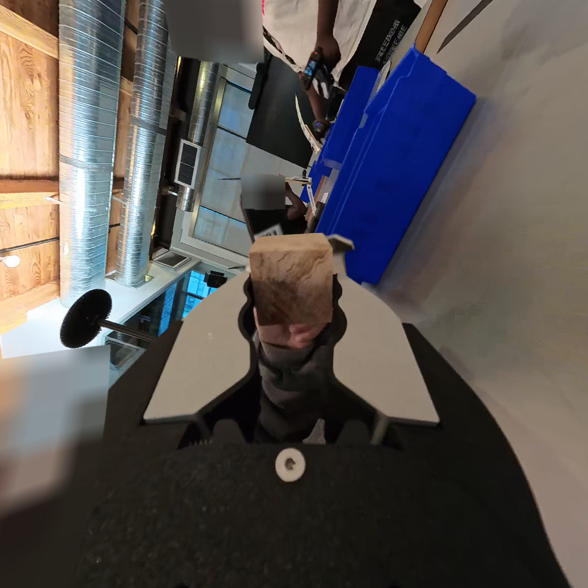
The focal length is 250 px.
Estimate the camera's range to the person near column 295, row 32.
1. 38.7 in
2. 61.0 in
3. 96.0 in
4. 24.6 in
1.
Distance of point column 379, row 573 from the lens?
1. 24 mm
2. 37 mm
2.
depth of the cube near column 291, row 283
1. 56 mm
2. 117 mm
2.
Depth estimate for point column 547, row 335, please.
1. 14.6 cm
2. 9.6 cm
1.
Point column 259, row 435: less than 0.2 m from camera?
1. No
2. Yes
1.
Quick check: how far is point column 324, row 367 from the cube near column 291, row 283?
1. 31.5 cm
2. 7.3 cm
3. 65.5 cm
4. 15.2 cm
1.
